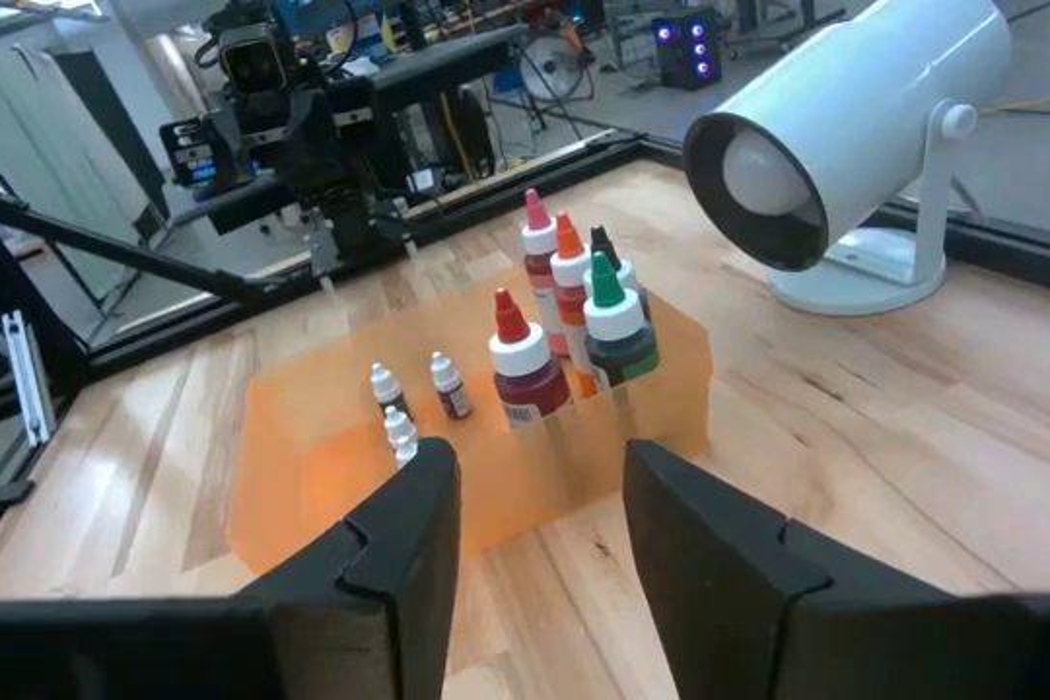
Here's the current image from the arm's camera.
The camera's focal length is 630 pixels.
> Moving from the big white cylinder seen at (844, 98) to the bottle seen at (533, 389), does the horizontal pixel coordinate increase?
no
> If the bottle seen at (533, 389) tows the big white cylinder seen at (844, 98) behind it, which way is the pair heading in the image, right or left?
left
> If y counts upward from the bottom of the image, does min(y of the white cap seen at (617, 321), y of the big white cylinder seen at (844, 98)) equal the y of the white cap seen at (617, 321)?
yes
